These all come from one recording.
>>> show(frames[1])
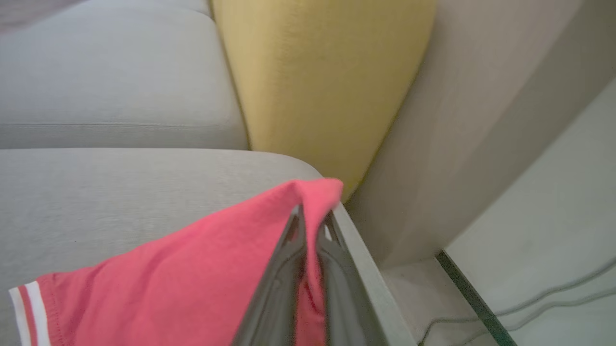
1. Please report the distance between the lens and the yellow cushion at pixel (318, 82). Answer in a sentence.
In this image, the depth of the yellow cushion at pixel (318, 82) is roughly 16.5 in.
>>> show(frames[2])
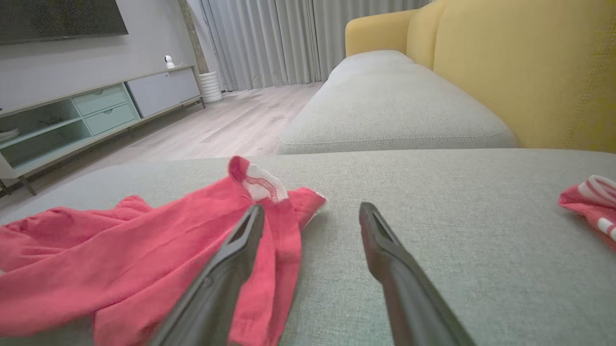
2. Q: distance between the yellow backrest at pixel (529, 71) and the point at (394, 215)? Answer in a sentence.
From the yellow backrest at pixel (529, 71) to the point at (394, 215) it is 21.5 in.
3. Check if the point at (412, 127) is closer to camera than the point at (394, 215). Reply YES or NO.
NO.
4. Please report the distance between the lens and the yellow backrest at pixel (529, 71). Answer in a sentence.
The yellow backrest at pixel (529, 71) lies at roughly 19.2 in from the camera.
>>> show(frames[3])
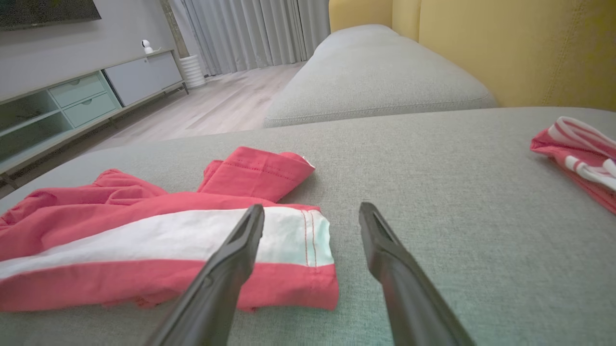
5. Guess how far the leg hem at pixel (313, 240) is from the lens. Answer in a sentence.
Seen from the camera, the leg hem at pixel (313, 240) lies at a depth of 5.8 in.
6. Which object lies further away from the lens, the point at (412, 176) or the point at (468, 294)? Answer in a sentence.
Between the point at (412, 176) and the point at (468, 294), the object deeper in the scene is the point at (412, 176).
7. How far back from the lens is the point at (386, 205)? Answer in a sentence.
The z-distance from the camera to the point at (386, 205) is 7.7 in.
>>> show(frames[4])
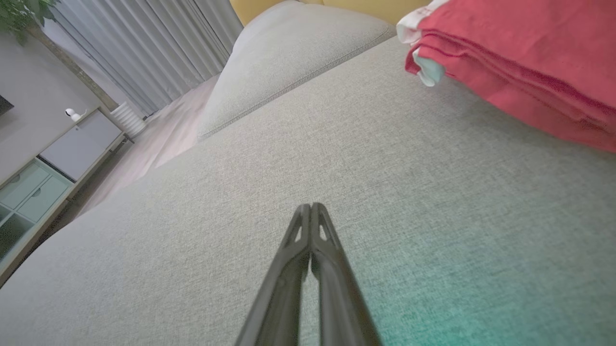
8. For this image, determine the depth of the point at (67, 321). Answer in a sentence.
The point at (67, 321) sits 8.3 in from the camera.
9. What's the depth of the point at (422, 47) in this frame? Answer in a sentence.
Relative to the camera, the point at (422, 47) sits at a depth of 5.4 in.
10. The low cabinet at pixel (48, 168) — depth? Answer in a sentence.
The distance from the camera to the low cabinet at pixel (48, 168) is 68.9 in.
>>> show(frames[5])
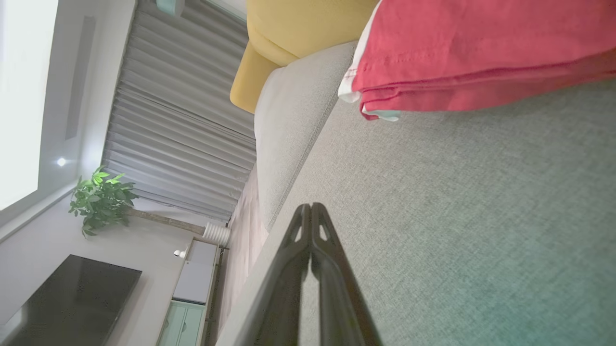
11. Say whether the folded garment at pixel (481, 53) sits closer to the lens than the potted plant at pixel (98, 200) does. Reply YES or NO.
YES.
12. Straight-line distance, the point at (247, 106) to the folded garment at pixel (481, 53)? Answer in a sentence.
The Euclidean distance from the point at (247, 106) to the folded garment at pixel (481, 53) measures 111.6 in.
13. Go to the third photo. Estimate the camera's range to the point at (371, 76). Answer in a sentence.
The distance between the lens and the point at (371, 76) is 24.0 in.
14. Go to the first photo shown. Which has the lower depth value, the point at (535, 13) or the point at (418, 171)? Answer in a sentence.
Of the two, the point at (535, 13) and the point at (418, 171), the one nearest the camera is the point at (535, 13).
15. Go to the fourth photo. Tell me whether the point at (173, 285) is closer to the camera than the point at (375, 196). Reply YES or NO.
NO.
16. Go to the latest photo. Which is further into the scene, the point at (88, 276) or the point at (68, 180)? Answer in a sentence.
Depth comparison of the point at (88, 276) and the point at (68, 180): the farther is the point at (68, 180).
